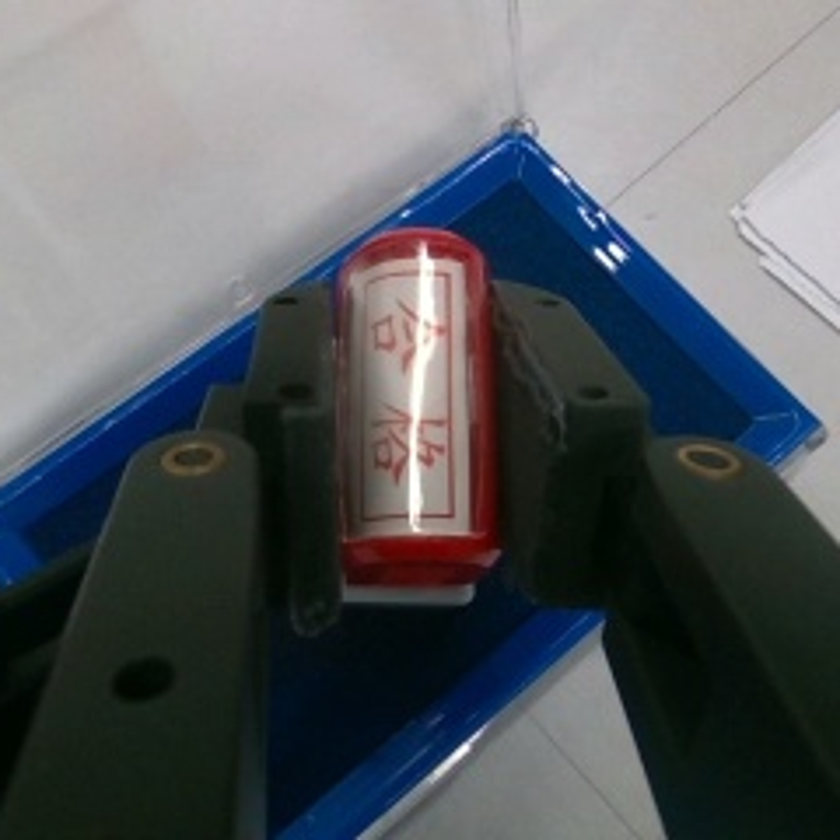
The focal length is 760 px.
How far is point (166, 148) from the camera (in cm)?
17.5
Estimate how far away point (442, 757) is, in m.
0.122
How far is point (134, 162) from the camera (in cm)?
17.4
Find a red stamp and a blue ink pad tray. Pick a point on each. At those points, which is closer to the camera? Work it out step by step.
Red stamp: pixel (418, 411), depth: about 10.0 cm
Blue ink pad tray: pixel (663, 376), depth: about 14.1 cm
Depths: 10.0 < 14.1
Closer to the camera: red stamp
